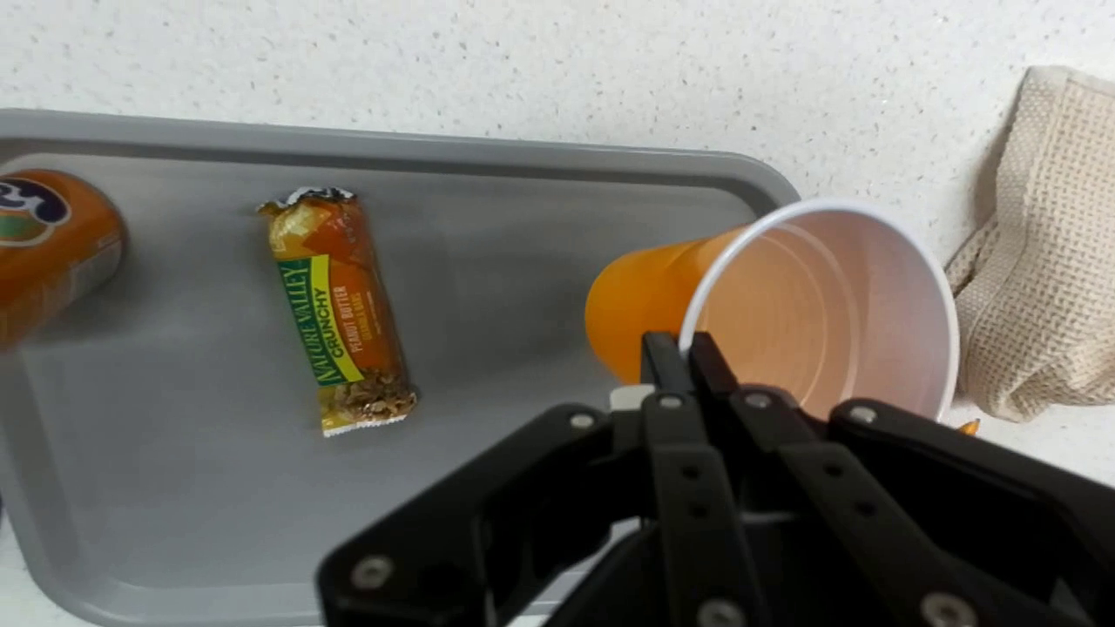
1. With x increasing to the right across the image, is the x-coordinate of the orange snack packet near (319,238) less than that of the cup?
yes
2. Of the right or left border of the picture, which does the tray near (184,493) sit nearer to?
left
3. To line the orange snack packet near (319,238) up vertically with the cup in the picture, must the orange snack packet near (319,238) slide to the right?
yes
